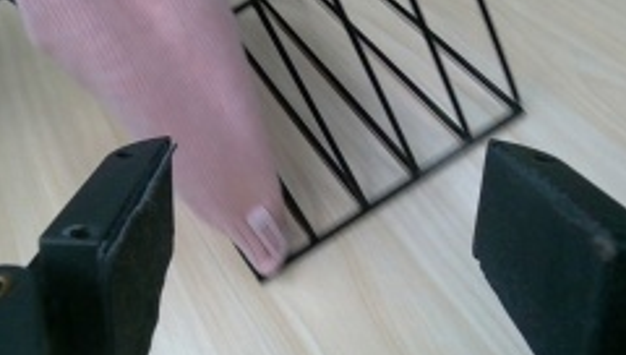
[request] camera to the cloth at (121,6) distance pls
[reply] 18.3 cm
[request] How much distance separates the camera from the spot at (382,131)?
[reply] 31.1 cm
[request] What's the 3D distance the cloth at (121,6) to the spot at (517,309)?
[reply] 15.3 cm
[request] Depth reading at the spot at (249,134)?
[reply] 23.0 cm
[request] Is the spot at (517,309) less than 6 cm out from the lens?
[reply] No
